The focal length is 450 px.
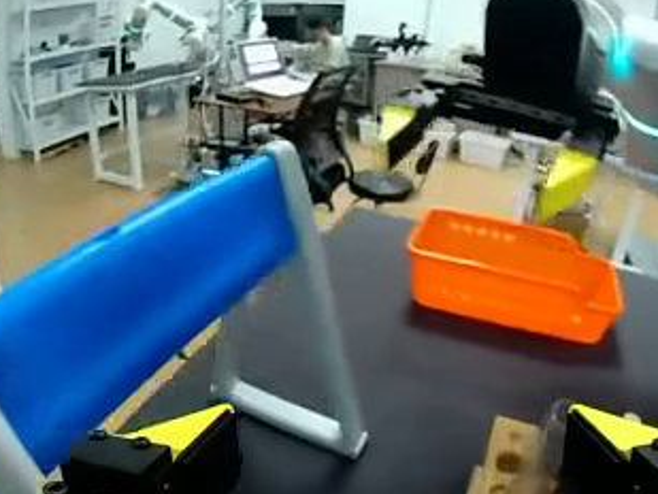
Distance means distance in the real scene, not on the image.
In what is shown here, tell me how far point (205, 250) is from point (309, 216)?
0.093m

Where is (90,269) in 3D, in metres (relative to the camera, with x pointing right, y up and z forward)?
(-0.102, -0.009, 0.173)

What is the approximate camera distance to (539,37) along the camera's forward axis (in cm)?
24.1

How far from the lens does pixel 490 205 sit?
2.900 metres

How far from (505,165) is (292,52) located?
299.6cm

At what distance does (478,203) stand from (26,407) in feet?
9.909

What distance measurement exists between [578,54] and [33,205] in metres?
3.384

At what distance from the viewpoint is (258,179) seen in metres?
0.273

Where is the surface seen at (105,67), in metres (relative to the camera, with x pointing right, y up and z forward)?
(-2.447, 1.875, 4.129)

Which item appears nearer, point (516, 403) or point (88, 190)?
point (516, 403)

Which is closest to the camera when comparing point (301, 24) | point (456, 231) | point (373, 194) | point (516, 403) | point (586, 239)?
point (516, 403)

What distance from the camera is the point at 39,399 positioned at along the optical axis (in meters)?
0.145

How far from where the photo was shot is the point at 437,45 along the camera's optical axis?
15.807 feet

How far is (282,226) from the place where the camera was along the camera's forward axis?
292mm

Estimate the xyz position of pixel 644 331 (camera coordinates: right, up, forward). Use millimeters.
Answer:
(453, -126, 533)

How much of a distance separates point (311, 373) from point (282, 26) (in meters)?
6.076

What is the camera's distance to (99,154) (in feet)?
9.920

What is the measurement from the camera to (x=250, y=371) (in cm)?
48.3

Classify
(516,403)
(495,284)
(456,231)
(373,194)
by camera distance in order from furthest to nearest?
(373,194) > (456,231) > (495,284) > (516,403)

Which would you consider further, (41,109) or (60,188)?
(41,109)

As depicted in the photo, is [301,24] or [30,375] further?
[301,24]

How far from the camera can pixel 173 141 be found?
3967 mm

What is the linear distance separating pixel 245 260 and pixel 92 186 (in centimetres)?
329.2
